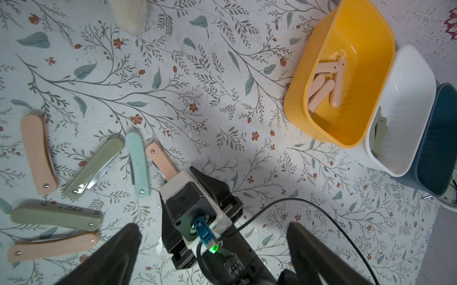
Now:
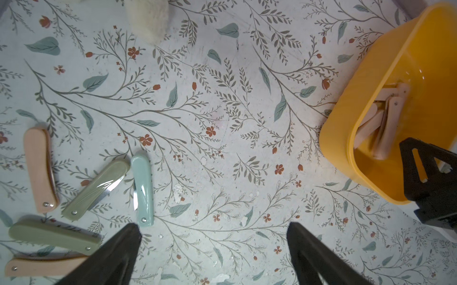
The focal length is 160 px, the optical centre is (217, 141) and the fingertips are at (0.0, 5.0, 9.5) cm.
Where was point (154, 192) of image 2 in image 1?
[149, 166]
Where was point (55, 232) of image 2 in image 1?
[57, 211]
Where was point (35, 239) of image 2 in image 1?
[38, 221]
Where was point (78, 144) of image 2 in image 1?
[73, 128]
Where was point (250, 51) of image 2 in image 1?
[219, 38]
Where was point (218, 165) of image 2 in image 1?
[203, 137]
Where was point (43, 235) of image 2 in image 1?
[46, 216]
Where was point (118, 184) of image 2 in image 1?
[114, 162]
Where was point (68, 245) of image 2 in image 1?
[71, 224]
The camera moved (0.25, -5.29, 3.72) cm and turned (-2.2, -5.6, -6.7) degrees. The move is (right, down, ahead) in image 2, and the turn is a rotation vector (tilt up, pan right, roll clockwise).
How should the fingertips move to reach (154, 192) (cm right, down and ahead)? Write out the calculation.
In image 1: (149, 166)
Lens distortion: small
With the camera's turn undone = (149, 166) rotated by (2.2, 5.6, 6.7) degrees = (165, 152)
Disparity in y = 152 - 192 = -40 px
Pixels from centre = 152 - 141 = 11 px
Depth = (focal length * move down - pixels from centre * move ahead) / disparity = (160 * (-5.29) - 11 * 3.72) / (-40) = (-846.4 - 40.92) / (-40) = -887.32 / (-40) = 22.2 cm
Right of the camera: about -8.7 cm
Down from the camera: about 6.7 cm
Offset = (right, down, depth) - fingertips = (-8.7, 6.7, 22.2) - (0.0, 5.0, 9.5) = (-8.7, 1.7, 12.7) cm
Would closing now pinch that exact spot? no
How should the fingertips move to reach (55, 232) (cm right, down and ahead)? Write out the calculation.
In image 1: (57, 211)
Lens distortion: small
With the camera's turn undone = (57, 211) rotated by (2.2, 5.6, 6.7) degrees = (82, 182)
Disparity in y = 182 - 232 = -50 px
Pixels from centre = 182 - 141 = 41 px
Depth = (focal length * move down - pixels from centre * move ahead) / disparity = (160 * (-5.29) - 41 * 3.72) / (-50) = (-846.4 - 152.52) / (-50) = -998.92 / (-50) = 20.0 cm
Right of the camera: about -20.3 cm
Down from the camera: about 10.7 cm
Offset = (right, down, depth) - fingertips = (-20.3, 10.7, 20.0) - (0.0, 5.0, 9.5) = (-20.3, 5.7, 10.5) cm
Would closing now pinch that exact spot? no
